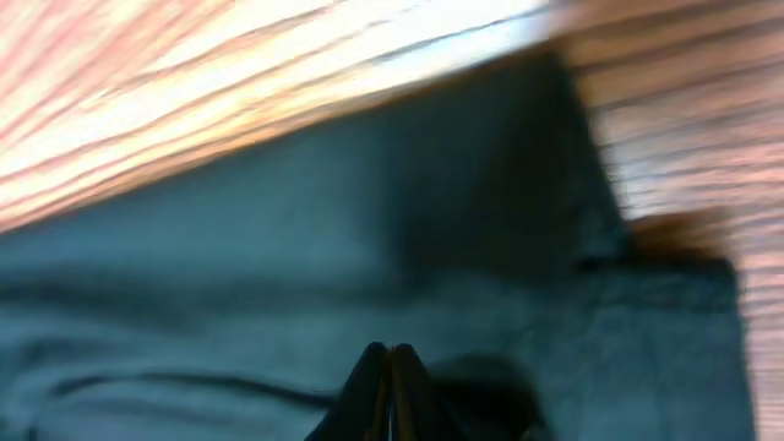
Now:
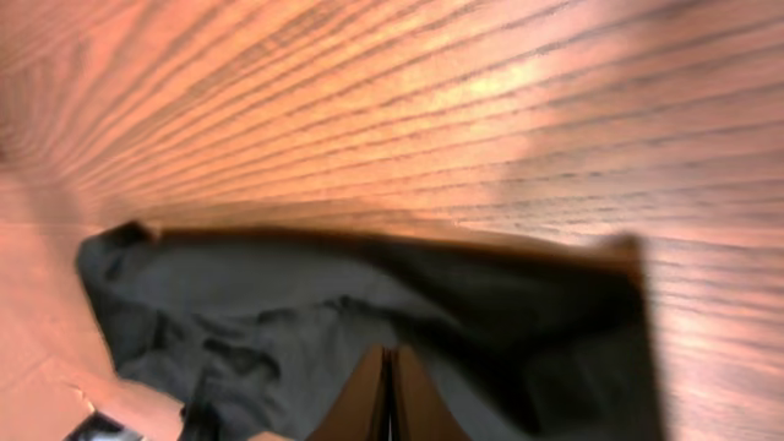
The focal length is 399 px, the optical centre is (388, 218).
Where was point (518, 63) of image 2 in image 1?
out of view
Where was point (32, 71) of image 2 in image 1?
out of view
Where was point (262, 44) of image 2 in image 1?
out of view
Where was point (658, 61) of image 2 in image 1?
out of view
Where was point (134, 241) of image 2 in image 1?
out of view
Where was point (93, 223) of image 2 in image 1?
out of view
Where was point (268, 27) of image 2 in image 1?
out of view
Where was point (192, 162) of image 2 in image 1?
out of view
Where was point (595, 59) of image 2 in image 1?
out of view
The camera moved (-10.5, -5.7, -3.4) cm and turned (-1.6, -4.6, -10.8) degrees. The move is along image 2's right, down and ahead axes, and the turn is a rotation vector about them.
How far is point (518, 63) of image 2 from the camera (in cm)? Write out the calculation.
In image 1: out of view, so can't triangulate
Depth by eye ≈ 12.5 cm
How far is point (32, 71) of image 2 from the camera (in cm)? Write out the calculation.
In image 1: out of view, so can't triangulate
Depth by eye ≈ 27.6 cm
